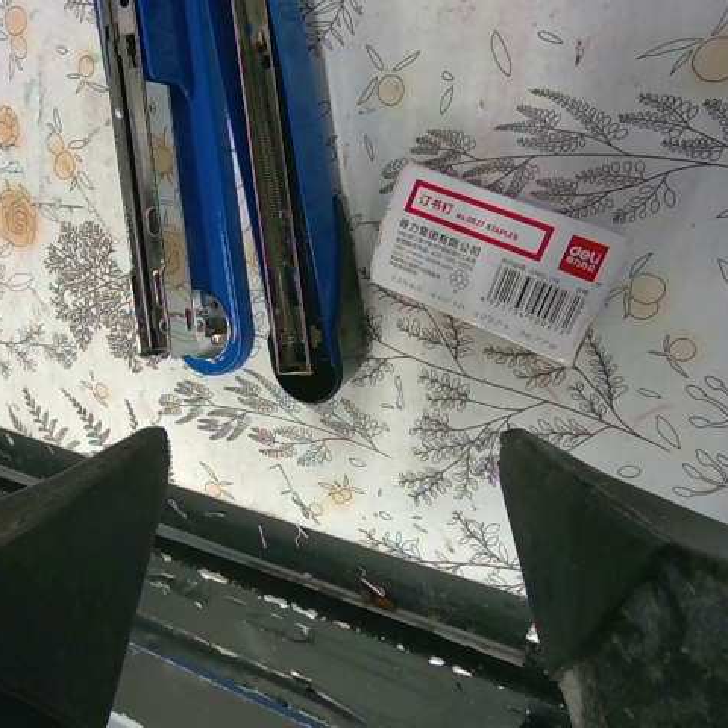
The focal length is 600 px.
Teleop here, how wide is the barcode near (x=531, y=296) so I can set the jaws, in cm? 1.0 centimetres.
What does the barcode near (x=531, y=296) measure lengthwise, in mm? 25 millimetres.
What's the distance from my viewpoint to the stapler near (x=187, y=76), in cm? 20.6 centimetres.
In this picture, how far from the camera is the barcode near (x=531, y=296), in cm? 16.7 centimetres.
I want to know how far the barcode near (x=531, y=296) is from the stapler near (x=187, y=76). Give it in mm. 140 millimetres.
